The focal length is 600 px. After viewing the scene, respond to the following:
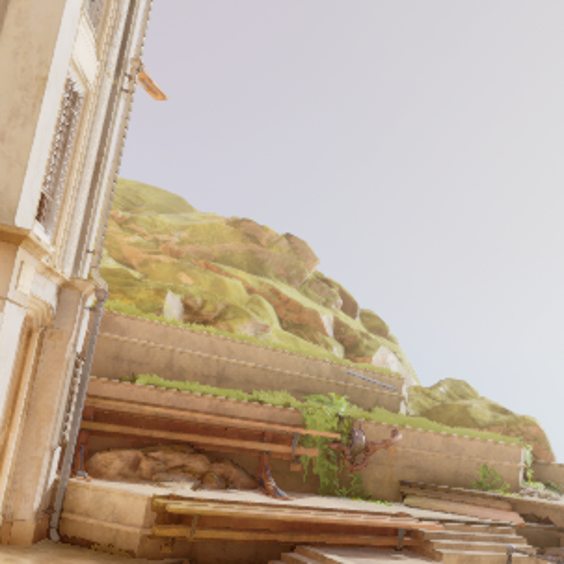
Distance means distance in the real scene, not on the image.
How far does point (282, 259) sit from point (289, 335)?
8.34 m

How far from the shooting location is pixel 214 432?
13371 millimetres

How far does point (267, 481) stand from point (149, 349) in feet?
13.5

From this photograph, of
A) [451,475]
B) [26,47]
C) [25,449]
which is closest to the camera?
[26,47]

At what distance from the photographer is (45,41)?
885cm

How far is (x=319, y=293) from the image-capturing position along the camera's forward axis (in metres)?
29.3

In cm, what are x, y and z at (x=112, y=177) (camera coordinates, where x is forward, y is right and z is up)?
(1158, -315, 188)

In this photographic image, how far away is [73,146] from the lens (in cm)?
1093

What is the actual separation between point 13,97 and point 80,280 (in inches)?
127

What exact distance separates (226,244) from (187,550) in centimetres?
1908

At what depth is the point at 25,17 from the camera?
8.81m

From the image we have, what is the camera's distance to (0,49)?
861 centimetres

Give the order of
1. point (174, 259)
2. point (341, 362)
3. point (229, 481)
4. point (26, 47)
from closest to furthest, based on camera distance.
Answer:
point (26, 47)
point (229, 481)
point (341, 362)
point (174, 259)

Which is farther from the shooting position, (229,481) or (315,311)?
(315,311)

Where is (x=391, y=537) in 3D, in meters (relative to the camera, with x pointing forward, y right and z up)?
(11.58, 2.25, -5.22)

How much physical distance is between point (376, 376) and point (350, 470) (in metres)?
3.87

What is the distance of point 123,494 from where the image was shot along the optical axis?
10057mm

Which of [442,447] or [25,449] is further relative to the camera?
[442,447]

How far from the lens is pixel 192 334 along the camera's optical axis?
14650mm

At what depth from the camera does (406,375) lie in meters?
27.6

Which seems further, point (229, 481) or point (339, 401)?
point (339, 401)

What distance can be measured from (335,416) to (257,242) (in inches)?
619

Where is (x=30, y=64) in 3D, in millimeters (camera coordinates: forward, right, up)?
(8719, -3447, 2950)
